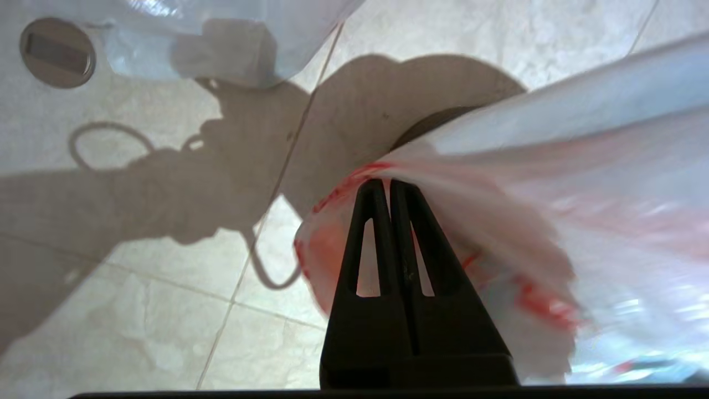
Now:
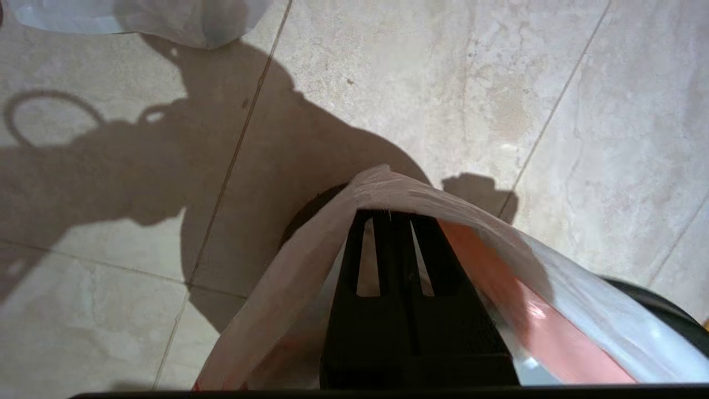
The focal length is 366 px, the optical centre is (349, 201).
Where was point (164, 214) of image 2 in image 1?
[213, 234]
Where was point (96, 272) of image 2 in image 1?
[150, 287]
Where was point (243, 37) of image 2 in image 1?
[292, 78]
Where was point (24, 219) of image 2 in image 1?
[94, 236]
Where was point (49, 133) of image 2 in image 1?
[121, 161]
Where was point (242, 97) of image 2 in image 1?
[287, 130]
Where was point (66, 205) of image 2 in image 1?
[130, 225]
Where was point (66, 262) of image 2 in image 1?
[125, 276]
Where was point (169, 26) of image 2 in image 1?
[230, 70]
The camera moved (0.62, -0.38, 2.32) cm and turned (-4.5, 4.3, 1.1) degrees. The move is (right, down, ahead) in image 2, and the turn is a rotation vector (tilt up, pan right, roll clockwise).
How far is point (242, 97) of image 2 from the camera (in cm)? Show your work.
Match in image 1: (287, 130)
Lens distortion: small
With the camera's turn undone = (287, 130) rotated by (4.5, -4.3, -1.1) degrees = (255, 100)
Shift in x = 255 - 242 = 13 px
Pixels from centre = 255 - 349 = -94 px
Depth = (focal length × move right - pixels from centre × move ahead) / shift = (366 × 0.62 - (-94) × 2.32) / 13 = (226.92 - (-218.08)) / 13 = 445 / 13 = 34.2 cm
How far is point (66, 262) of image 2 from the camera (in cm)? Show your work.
Match in image 1: (125, 276)
Lens distortion: small
With the camera's turn undone = (125, 276) rotated by (4.5, -4.3, -1.1) degrees = (90, 254)
Shift in x = 90 - 66 = 24 px
Pixels from centre = 90 - 349 = -259 px
Depth = (focal length × move right - pixels from centre × move ahead) / shift = (366 × 0.62 - (-259) × 2.32) / 24 = (226.92 - (-600.88)) / 24 = 827.8 / 24 = 34.5 cm
